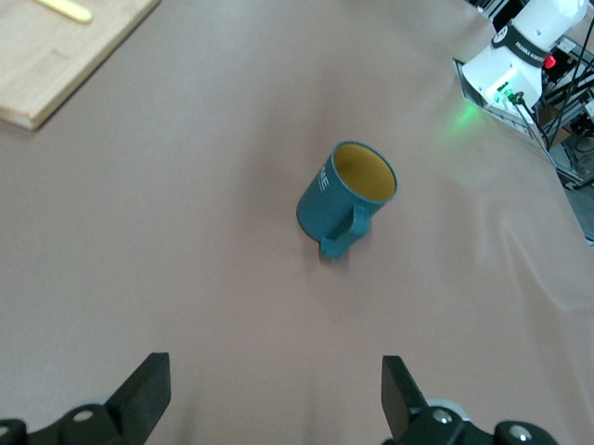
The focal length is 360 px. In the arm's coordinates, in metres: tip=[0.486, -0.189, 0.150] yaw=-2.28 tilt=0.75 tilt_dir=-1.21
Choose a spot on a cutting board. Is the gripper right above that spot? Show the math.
Cutting board: pixel (50, 51)
Spot straight below the gripper: (208, 399)
Error right in the image ≈ -0.211 m
Error up in the image ≈ 0.332 m
Image right, in the arm's axes = (cos(yaw), sin(yaw)) = (cos(-2.28), sin(-2.28)) = (-0.651, -0.759)
Image up, in the arm's axes = (-sin(yaw), cos(yaw)) = (0.759, -0.651)
Move = error right × image right + error up × image up = -0.211 × (-0.651, -0.759) + 0.332 × (0.759, -0.651) = (0.389, -0.056) m
Target = tip + move = (0.486, -0.189) + (0.389, -0.056) = (0.875, -0.245) m
Length of the move = √(0.389² + (-0.056)²) = 0.393 m
Lined up (within 0.02 m)? 0.393 ≥ 0.02, so no
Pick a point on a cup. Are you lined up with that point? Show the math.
Cup: pixel (332, 204)
Spot straight below the gripper: (208, 399)
Error right in the image ≈ 0.093 m
Error up in the image ≈ 0.179 m
Image right, in the arm's axes = (cos(yaw), sin(yaw)) = (cos(-2.28), sin(-2.28)) = (-0.651, -0.759)
Image up, in the arm's axes = (-sin(yaw), cos(yaw)) = (0.759, -0.651)
Move = error right × image right + error up × image up = 0.093 × (-0.651, -0.759) + 0.179 × (0.759, -0.651) = (0.075, -0.187) m
Target = tip + move = (0.486, -0.189) + (0.075, -0.187) = (0.561, -0.376) m
Length of the move = √(0.075² + (-0.187)²) = 0.201 m
Lined up (within 0.02 m)? 0.201 ≥ 0.02, so no
